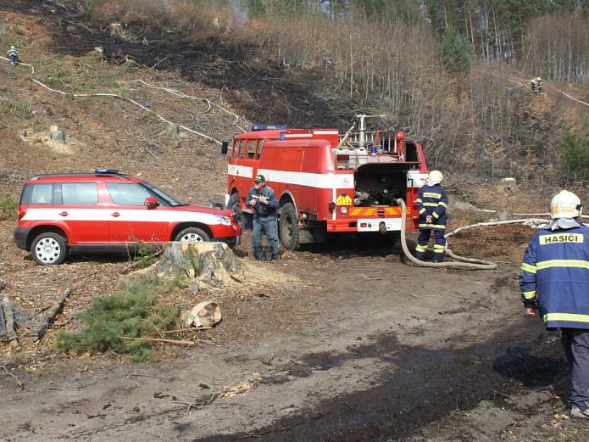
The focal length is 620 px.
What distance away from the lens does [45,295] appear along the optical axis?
8621 millimetres

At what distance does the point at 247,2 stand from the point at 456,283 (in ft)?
133

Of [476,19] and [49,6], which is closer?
[49,6]

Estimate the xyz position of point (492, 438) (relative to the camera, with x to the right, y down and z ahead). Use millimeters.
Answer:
(1472, 1610, 4620)

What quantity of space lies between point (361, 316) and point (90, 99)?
21.3 m

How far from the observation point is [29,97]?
24708mm

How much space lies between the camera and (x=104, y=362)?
6499 millimetres

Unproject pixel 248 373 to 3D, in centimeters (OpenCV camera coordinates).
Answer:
(-45, 149, 609)

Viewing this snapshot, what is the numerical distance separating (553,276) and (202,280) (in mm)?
5015

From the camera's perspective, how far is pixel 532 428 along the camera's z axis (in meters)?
4.78

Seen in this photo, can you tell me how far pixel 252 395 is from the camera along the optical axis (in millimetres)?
5509

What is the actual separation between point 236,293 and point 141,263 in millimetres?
1766

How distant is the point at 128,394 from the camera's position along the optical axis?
5630 millimetres

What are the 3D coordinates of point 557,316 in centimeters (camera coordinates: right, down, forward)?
(209, 76, 495)

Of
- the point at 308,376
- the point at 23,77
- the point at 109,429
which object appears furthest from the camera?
the point at 23,77

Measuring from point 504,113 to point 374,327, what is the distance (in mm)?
26362

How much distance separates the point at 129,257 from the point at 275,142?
473cm

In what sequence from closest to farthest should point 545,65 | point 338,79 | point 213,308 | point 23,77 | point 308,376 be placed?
point 308,376 < point 213,308 < point 23,77 < point 338,79 < point 545,65

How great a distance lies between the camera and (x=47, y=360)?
658 cm

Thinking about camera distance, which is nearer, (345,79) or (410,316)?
(410,316)

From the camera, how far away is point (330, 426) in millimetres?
4831

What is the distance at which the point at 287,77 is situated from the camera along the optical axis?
35.7 m

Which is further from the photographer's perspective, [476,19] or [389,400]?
[476,19]
